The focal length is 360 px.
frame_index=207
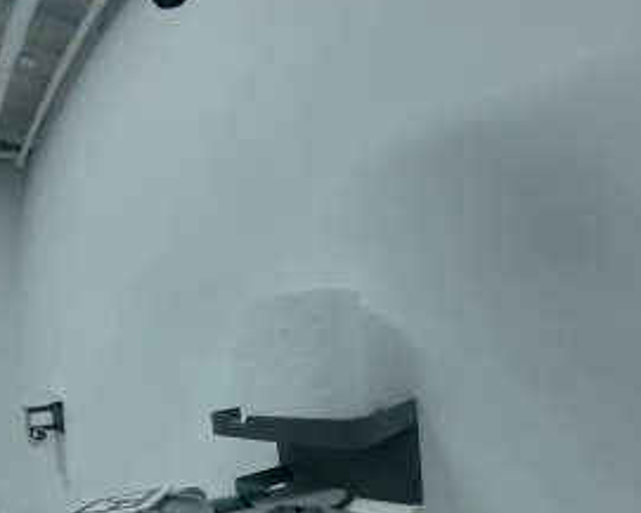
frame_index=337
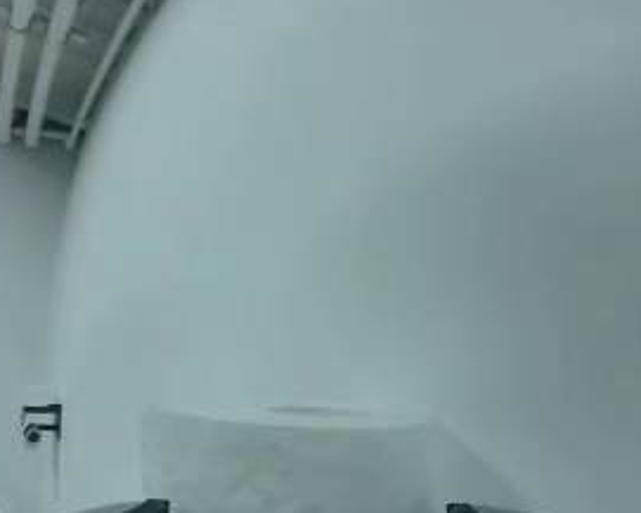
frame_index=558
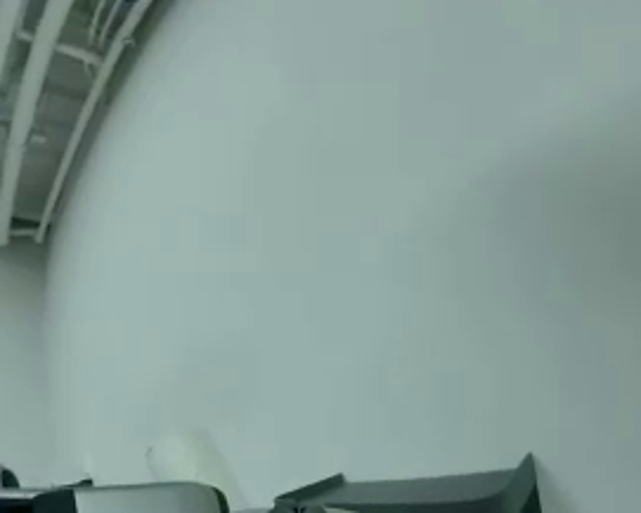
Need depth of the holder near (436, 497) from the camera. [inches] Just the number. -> 6.4
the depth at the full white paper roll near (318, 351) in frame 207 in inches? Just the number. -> 10.1
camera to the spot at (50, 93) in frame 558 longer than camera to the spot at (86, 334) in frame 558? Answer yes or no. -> yes
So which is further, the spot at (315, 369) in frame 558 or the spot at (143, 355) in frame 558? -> spot at (143, 355) in frame 558
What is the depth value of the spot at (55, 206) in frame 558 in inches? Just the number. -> 70.7
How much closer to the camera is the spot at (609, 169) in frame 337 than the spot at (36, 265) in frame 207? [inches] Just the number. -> 46.8
